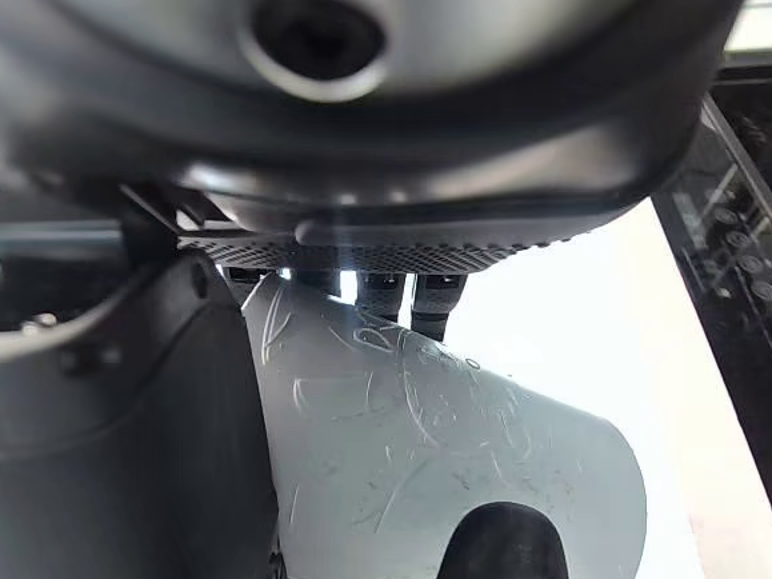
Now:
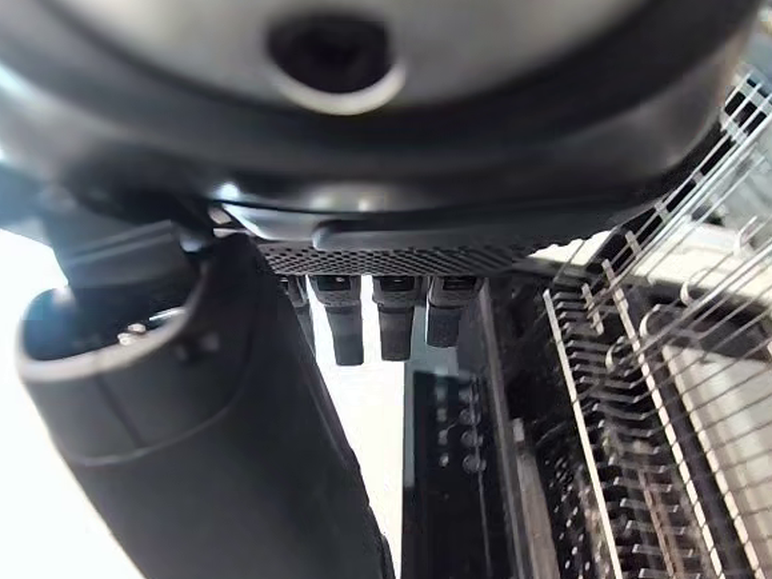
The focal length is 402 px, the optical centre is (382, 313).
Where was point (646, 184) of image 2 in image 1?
on the gripper
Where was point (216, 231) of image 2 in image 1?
moved
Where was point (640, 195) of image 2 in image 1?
on the gripper
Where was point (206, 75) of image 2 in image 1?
moved
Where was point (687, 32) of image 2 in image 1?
on the gripper
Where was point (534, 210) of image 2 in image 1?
on the gripper
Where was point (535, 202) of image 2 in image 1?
on the gripper
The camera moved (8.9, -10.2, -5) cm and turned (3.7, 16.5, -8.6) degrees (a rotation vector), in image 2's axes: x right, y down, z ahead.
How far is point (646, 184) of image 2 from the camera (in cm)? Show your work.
Same point in image 1: it moves with the camera, so can't triangulate
Depth ~ 6.1 cm
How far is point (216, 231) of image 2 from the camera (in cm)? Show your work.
Same point in image 1: it moved, so can't triangulate
Depth ~ 6.2 cm
